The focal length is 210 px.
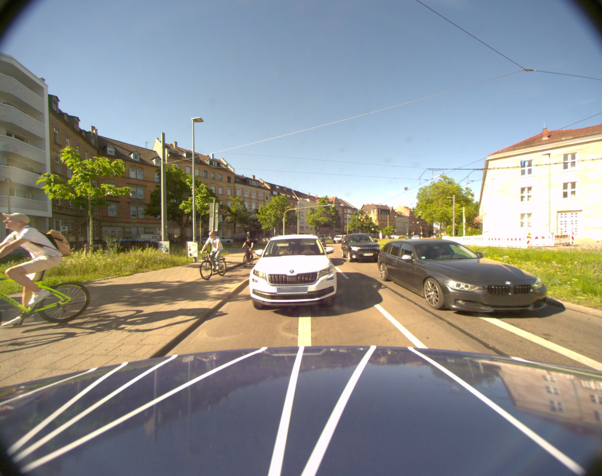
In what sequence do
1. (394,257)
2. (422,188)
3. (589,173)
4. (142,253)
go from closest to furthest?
(394,257)
(142,253)
(589,173)
(422,188)

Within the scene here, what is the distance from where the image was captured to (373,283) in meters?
7.52

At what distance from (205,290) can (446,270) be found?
6.53 m

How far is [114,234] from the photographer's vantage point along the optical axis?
37.3 meters

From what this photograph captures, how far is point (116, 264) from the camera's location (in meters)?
9.23

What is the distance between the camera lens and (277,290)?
12.6 ft

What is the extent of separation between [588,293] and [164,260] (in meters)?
14.5

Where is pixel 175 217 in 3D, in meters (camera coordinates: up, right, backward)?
(3.51, -19.66, -32.83)

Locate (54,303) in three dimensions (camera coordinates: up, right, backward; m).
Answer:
(-1.06, -4.15, -3.54)

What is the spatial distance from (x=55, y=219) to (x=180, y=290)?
3144cm

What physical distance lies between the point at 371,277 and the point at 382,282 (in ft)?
5.03

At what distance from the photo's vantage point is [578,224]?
25.8m

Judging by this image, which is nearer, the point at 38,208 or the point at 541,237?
the point at 541,237

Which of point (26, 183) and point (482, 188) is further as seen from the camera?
point (482, 188)

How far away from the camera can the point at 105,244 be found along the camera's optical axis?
32.5 ft

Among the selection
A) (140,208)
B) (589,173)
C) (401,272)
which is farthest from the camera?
(140,208)

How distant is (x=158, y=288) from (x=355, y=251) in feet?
31.5

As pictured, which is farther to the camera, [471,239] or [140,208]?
[140,208]

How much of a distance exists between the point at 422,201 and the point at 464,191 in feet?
34.8

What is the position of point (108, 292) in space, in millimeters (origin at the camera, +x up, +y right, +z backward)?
(-1512, -5634, -6155)

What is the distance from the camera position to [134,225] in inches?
1546

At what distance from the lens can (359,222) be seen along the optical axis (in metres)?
74.5

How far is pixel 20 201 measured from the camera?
20328 mm
